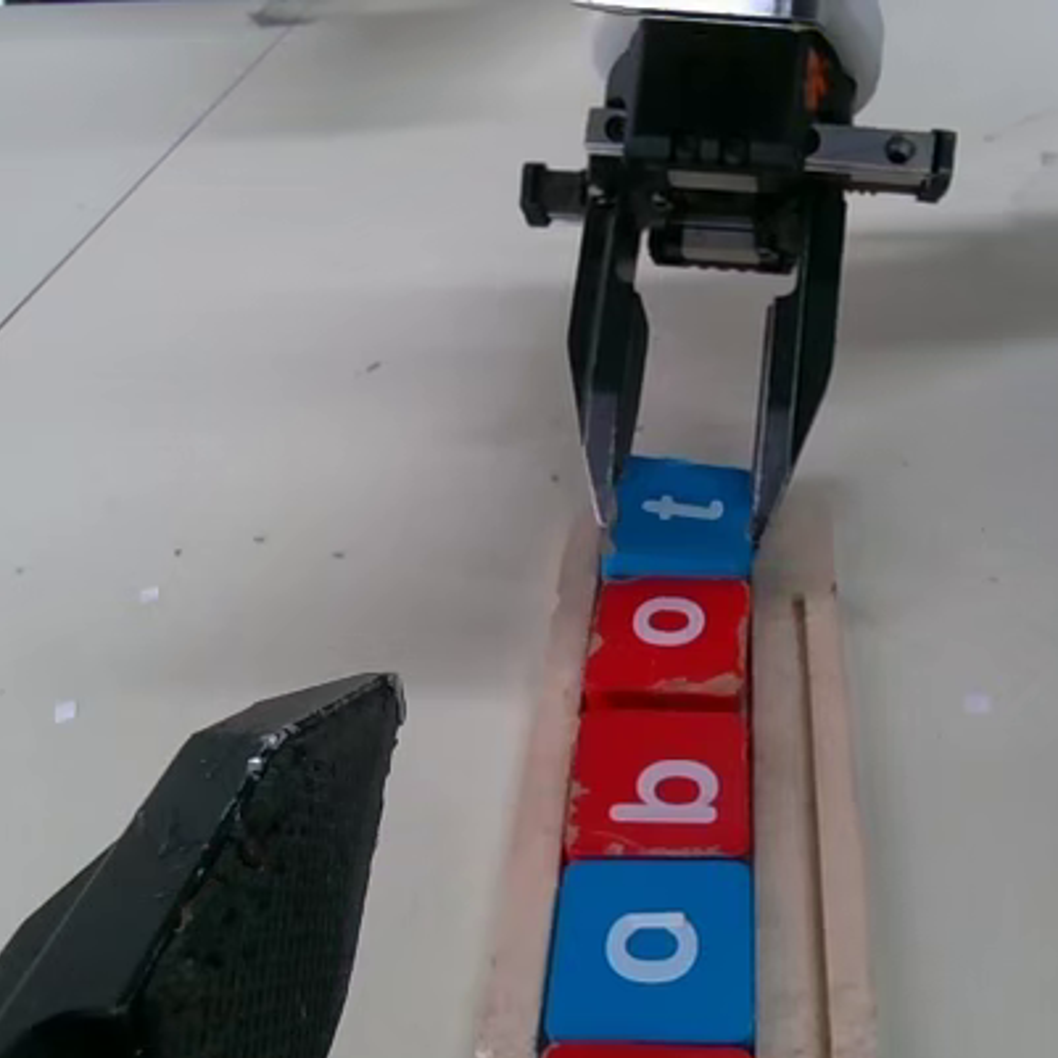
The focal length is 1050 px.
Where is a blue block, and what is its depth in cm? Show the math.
Pixel: (650, 964)
Opposite edges: (552, 952), (753, 952)
Size in pixels = 753 - 552 = 201 px
Physical size ≈ 3.1 cm
Distance = focal length * physical size / size in pixels = 1050 * 3.1 / 201 = 16.2 cm
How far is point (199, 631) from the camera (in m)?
0.22
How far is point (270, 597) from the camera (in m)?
0.23
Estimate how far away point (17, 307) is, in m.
0.32
